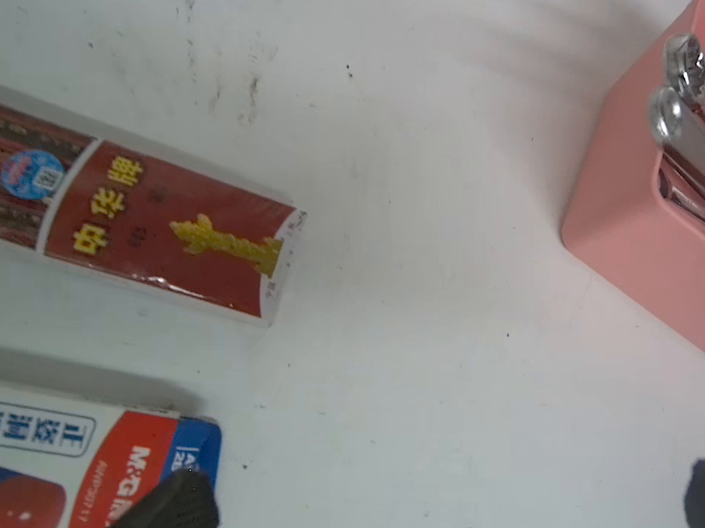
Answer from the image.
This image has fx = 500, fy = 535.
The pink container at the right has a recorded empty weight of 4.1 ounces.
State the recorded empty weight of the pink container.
4.1 ounces
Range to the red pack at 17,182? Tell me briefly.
It's 22.4 cm away.
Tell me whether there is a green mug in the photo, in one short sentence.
No, there is no green mug in the photo.
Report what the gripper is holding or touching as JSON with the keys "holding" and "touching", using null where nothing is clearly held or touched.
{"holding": null, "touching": null}
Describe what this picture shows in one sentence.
A view down onto a marked white surface with a dark red pack bearing yellow Chinese characters, a white, red and blue M&G box, and part of a pink container with shiny objects in it.
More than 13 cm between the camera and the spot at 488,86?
Yep.
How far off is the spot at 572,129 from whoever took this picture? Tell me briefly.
Roughly 31.0 cm from the viewpoint.
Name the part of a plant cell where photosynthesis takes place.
The chloroplast
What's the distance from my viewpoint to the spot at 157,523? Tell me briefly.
Maybe 9.1 cm.
